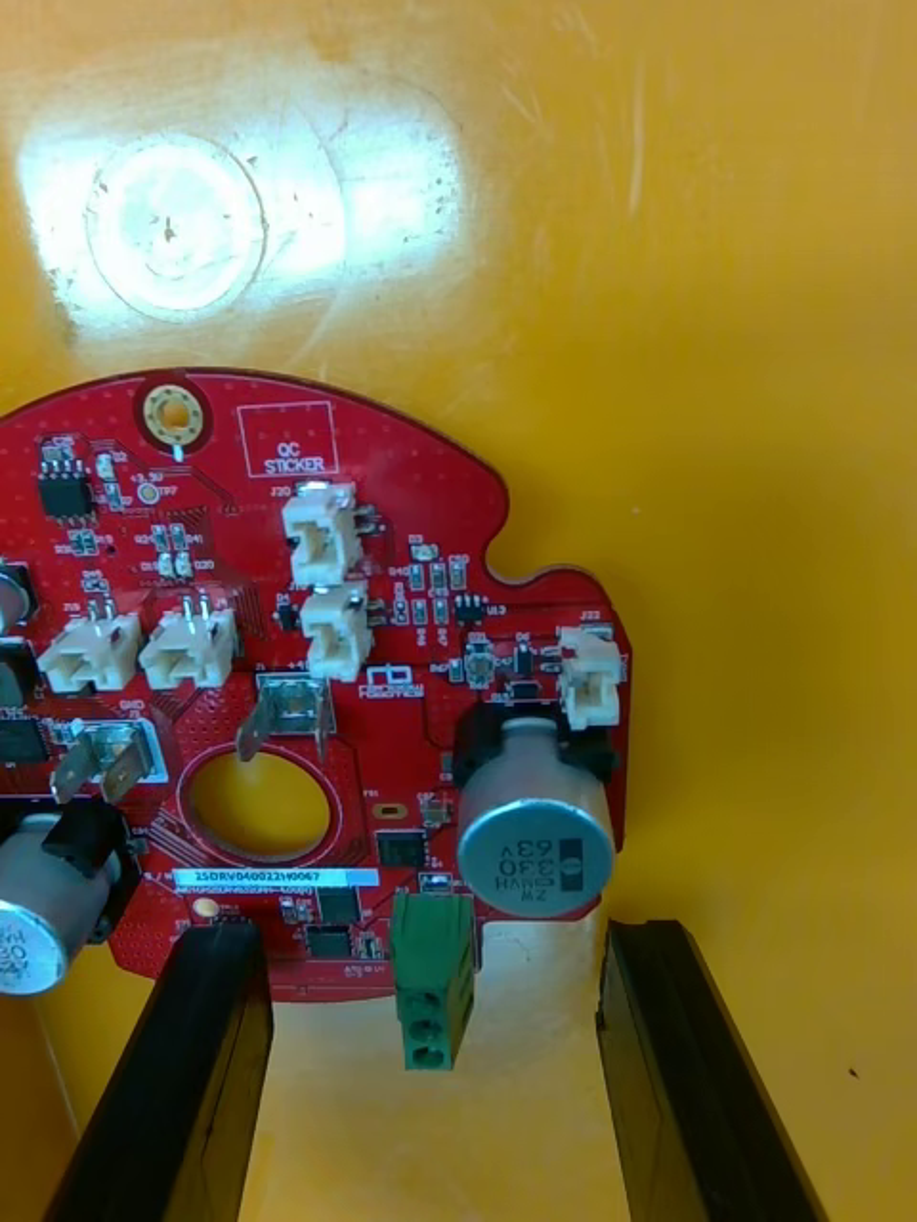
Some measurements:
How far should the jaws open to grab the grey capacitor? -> 0.6 in
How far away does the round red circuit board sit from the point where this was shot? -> 3.4 in
